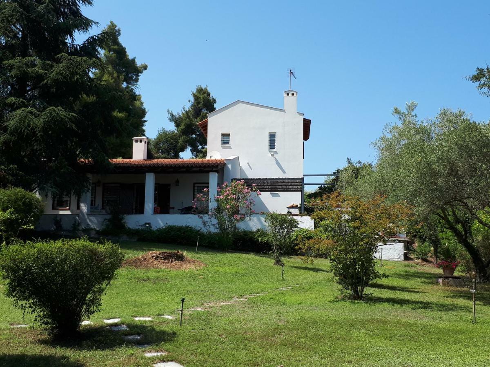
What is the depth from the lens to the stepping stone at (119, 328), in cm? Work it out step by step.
Edges: (108, 328), (127, 327)
Actual size across the line of sight ≈ 32.8 cm
Size in pixels = √((127 − 108)² + (328 − 327)²) = 19 px
Focal length ≈ 420 px
Distance = focal length × actual size / size in pixels = 420 × 32.8 / 19 = 725.1 cm
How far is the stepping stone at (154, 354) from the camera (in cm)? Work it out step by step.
Edges: (144, 354), (166, 354)
Actual size across the line of sight ≈ 31.0 cm
Size in pixels = 166 − 144 = 22 px
Distance = focal length × actual size / size in pixels = 420 × 31.0 / 22 = 591.8 cm
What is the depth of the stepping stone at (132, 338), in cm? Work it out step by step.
Edges: (123, 339), (141, 337)
Actual size across the line of sight ≈ 28.4 cm
Size in pixels = √((141 − 123)² + (339 − 337)²) = 18 px
Distance = focal length × actual size / size in pixels = 420 × 28.4 / 18 = 662.7 cm
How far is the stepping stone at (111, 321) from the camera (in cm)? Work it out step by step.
Edges: (103, 322), (120, 320)
Actual size across the line of sight ≈ 31.9 cm
Size in pixels = √((120 − 103)² + (322 − 320)²) = 17 px
Distance = focal length × actual size / size in pixels = 420 × 31.9 / 17 = 788.1 cm
